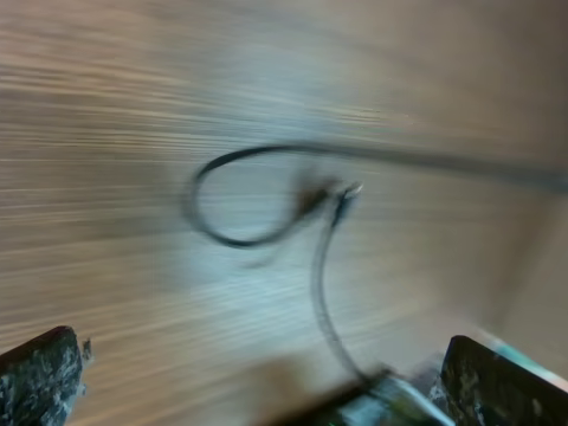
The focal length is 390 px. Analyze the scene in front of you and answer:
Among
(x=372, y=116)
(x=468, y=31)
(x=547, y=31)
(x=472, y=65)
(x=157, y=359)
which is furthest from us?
(x=547, y=31)

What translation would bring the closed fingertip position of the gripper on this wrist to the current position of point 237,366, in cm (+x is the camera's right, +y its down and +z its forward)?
(-3.7, 10.4, 24.7)

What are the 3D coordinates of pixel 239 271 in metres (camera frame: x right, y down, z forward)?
(-0.034, 0.044, 0.289)

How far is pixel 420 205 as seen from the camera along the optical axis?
410mm

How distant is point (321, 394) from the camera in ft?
1.55

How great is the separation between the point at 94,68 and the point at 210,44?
6.0 cm

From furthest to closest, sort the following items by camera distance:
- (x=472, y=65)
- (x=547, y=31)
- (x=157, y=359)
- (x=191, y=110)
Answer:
(x=547, y=31)
(x=472, y=65)
(x=157, y=359)
(x=191, y=110)

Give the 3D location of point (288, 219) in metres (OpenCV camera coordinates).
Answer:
(0.003, 0.005, 0.296)

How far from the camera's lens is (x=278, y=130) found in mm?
253

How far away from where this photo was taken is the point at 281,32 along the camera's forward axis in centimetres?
22.2

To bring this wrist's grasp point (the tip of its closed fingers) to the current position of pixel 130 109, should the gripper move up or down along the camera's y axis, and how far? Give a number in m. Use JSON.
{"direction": "up", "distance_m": 0.086}

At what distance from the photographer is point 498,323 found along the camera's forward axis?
83.2 centimetres

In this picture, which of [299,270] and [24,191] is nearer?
[24,191]

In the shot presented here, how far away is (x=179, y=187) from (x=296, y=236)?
11.6 cm

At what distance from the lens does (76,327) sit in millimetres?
226

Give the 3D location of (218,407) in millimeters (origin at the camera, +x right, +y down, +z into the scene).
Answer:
(-61, 181, 352)

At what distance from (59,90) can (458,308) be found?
0.64m

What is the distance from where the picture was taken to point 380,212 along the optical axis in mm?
369

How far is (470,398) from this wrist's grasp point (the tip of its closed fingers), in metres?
0.05

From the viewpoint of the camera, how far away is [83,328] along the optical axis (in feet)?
0.75

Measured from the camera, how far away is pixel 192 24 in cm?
19.0

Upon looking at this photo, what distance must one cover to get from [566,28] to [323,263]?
37.6 centimetres

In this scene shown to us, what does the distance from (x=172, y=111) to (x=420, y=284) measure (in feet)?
1.34

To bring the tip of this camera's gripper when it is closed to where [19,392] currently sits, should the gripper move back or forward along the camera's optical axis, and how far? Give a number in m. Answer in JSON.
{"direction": "back", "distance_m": 0.025}

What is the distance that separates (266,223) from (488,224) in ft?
1.31

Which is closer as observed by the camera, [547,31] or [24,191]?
[24,191]

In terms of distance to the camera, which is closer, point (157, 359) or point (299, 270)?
point (157, 359)
